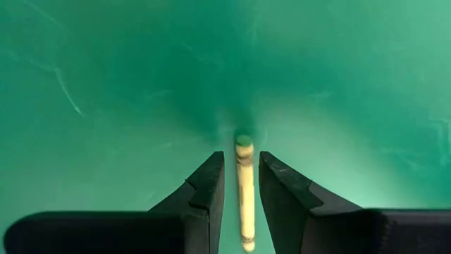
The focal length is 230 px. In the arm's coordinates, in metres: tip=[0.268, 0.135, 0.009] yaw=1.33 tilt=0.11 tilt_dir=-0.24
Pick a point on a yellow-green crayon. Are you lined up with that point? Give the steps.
Yellow-green crayon: at (244, 190)
Spot straight below the gripper: (245, 158)
Gap right in the image ≈ 0.001 m
Gap up in the image ≈ -0.020 m
Image right, in the arm's axes = (cos(yaw), sin(yaw)) = (cos(1.33), sin(1.33)) = (0.238, 0.971)
Image up, in the arm's axes = (-sin(yaw), cos(yaw)) = (-0.971, 0.238)
Move = gap right * image right + gap up * image up = 0.001 * (0.238, 0.971) + (-0.020) * (-0.971, 0.238) = (0.020, -0.004) m
Target = tip + move = (0.268, 0.135) + (0.020, -0.004) = (0.288, 0.131) m
Distance to move = sqrt(0.020^2 + (-0.004)^2) = 0.02040 m
Lined up (within 0.02 m)? 0.02040 >= 0.02, so no
